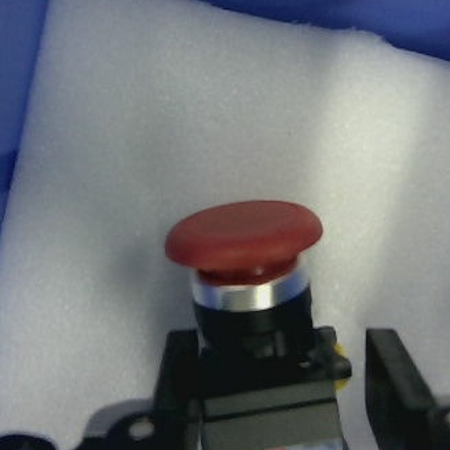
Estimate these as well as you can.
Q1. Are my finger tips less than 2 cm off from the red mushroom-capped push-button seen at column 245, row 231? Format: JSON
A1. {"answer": false}

